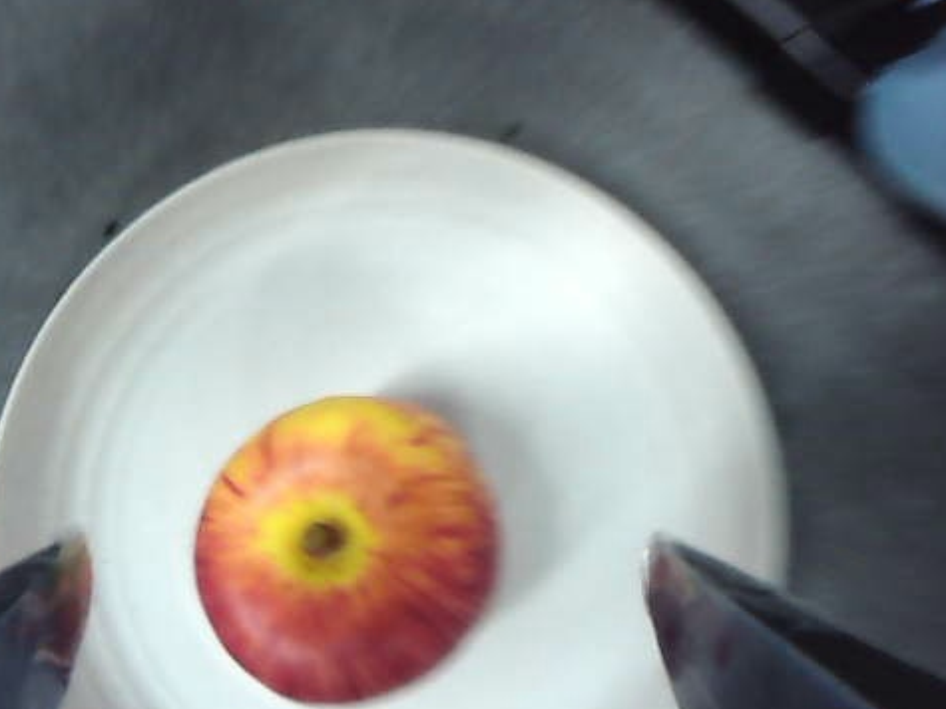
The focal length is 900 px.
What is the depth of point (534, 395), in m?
0.25
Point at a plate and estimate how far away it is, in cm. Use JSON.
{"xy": [451, 273], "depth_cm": 24.9}
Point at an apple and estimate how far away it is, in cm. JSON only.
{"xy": [345, 558], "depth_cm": 18.1}
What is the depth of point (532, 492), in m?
0.24
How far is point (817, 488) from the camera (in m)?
0.24
